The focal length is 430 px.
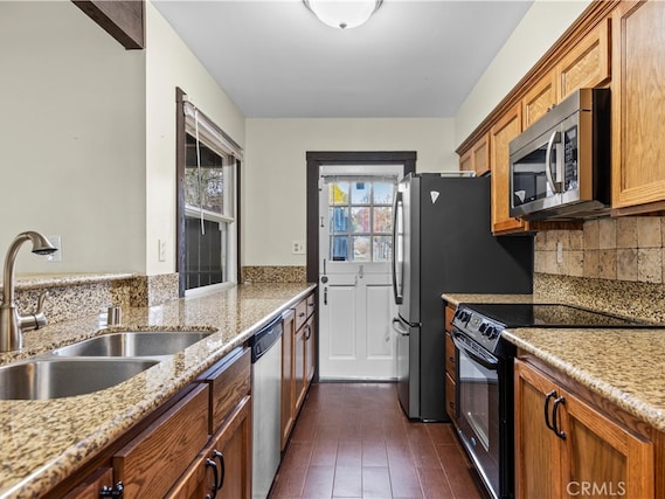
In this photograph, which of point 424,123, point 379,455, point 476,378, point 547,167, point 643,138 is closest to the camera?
point 643,138

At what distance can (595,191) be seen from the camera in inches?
61.6

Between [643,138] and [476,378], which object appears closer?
[643,138]

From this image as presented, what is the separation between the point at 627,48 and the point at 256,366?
5.85 feet

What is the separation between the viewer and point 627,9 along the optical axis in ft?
4.78

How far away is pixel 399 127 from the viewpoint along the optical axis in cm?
398

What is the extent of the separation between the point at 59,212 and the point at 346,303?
247 centimetres

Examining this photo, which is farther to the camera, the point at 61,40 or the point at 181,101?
the point at 181,101

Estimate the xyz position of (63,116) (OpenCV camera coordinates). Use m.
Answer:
(-1.29, -0.64, 2.14)

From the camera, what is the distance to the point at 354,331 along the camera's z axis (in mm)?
4030

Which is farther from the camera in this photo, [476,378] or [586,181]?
[476,378]

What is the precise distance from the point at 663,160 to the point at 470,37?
1.58m

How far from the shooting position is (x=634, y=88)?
1.41 metres

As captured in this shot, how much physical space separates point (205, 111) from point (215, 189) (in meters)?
0.68

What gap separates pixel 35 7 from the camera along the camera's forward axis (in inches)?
85.3

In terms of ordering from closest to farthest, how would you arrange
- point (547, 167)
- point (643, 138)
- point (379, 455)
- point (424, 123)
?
1. point (643, 138)
2. point (547, 167)
3. point (379, 455)
4. point (424, 123)

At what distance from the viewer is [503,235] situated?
2.84 metres

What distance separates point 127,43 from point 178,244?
1.03 meters

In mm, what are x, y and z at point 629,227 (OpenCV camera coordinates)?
(1294, -97, 1849)

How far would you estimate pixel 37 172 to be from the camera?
2136mm

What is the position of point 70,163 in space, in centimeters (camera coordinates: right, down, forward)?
(-126, -42, 214)

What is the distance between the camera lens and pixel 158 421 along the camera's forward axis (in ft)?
3.08

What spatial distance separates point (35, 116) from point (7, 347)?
4.61 ft
